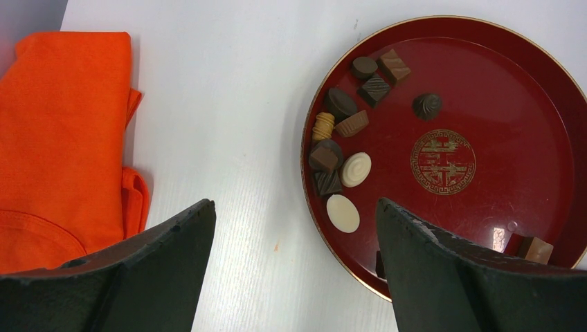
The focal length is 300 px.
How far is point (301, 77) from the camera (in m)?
0.328
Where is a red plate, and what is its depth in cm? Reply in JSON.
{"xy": [512, 115], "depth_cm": 32.2}
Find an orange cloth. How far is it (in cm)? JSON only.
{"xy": [74, 198], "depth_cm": 29.2}
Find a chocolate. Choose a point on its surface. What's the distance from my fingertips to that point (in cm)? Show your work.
Where the fingertips would meet: at (294, 204), depth: about 14.9 cm
Chocolate: at (374, 91), depth: about 30.9 cm
Ahead = object depth - fingertip depth = 30.9 - 14.9 = 16.0 cm
Right of the fingertips: about 8.1 cm
Down from the fingertips: about -9.7 cm
Distance = sqrt(ahead^2 + right^2 + down^2) = sqrt(16.0^2 + 8.1^2 + (-9.7)^2) = 20.4 cm
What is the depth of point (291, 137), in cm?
32.1
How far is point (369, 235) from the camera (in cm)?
30.6
